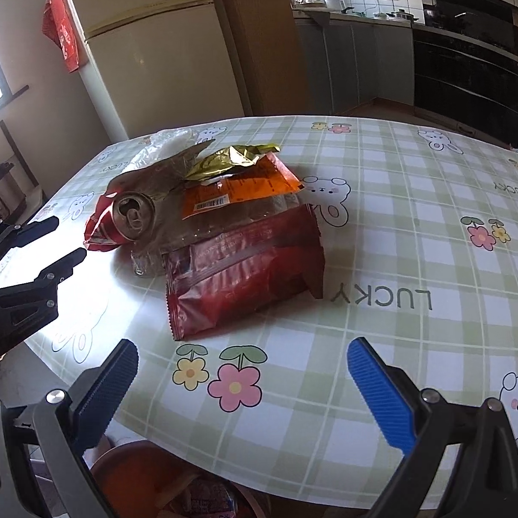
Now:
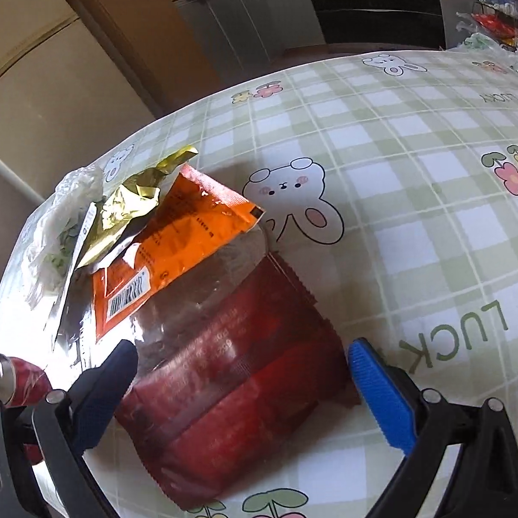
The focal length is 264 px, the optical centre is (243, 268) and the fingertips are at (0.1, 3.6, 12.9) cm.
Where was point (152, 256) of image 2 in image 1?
[234, 189]
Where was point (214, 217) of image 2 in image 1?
[278, 183]
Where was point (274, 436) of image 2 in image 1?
[270, 290]
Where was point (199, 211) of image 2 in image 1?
[270, 177]
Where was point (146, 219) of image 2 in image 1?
[242, 170]
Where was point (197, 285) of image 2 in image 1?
[255, 212]
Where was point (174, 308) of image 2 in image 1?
[237, 217]
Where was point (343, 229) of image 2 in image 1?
[346, 222]
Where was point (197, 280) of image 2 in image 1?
[256, 210]
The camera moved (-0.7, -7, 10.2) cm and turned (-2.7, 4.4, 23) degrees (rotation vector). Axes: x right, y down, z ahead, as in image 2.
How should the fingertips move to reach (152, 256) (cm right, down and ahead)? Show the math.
Same point in image 1: (234, 189)
Lens distortion: small
Without the rotation = (234, 189) rotated by (2.7, -4.4, -23) degrees = (180, 189)
Parallax in y = 189 - 256 = -67 px
Pixels from centre = 189 - 268 = -79 px
Depth = (focal length * move down - pixels from centre * move ahead) / parallax = (264 * (-7) - (-79) * 10.2) / (-67) = (-1848 - (-805.8)) / (-67) = -1042.2 / (-67) = 15.6 cm
Right of the camera ≈ -5.6 cm
Down from the camera ≈ -0.8 cm
From the fingertips = (right, down, depth) - fingertips = (-5.6, -0.8, 15.6) - (0.1, 3.6, 12.9) = (-5.7, -4.4, 2.7) cm
Between the fingers? no
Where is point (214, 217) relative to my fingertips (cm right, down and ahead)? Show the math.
Same point in image 1: (278, 183)
Lens distortion: too large to triangulate
Depth ≈ 14.2 cm
Right of the camera = (x - centre x) * depth / focal length = (214 - 243) * 14.2 / 264 = -1.6 cm
Down from the camera = (y - centre y) * depth / focal length = (217 - 268) * 14.2 / 264 = -2.7 cm
From the fingertips = (right, down, depth) - fingertips = (-1.6, -2.7, 14.2) - (0.1, 3.6, 12.9) = (-1.7, -6.3, 1.3) cm
Between the fingers? no
